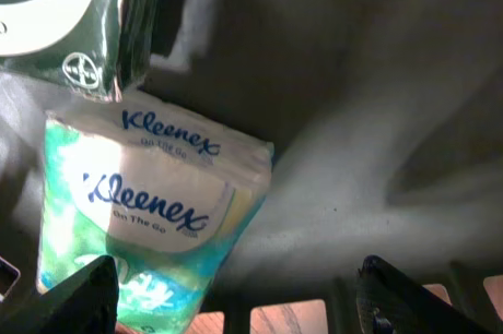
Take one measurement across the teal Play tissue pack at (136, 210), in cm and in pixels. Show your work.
Physical span: about 4.9 cm
Edge pixels: (45, 174), (231, 248)
Apparent span = sqrt((231 - 45)^2 + (248 - 174)^2) = 200 px
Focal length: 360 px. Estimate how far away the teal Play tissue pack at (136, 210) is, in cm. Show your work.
Depth = focal length * physical span / apparent span = 360 * 4.9 / 200 = 8.8 cm
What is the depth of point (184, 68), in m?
0.091
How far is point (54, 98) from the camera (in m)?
0.102
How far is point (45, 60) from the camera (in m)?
0.069
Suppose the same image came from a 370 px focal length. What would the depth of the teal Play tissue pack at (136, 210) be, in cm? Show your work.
Depth = focal length * physical span / apparent span = 370 * 4.9 / 200 = 9.1 cm
